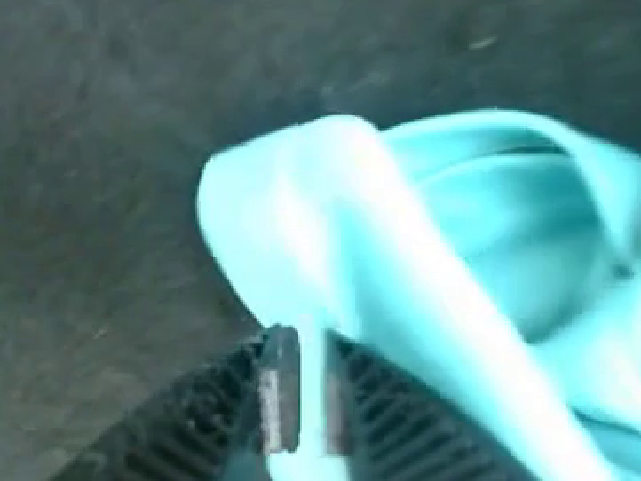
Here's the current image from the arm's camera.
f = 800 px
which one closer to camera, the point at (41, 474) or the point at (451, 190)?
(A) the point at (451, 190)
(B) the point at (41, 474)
A
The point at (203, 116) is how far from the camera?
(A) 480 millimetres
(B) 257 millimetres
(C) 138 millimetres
C
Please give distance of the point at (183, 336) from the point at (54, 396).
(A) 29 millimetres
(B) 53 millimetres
A
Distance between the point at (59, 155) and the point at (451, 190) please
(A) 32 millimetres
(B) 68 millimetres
B
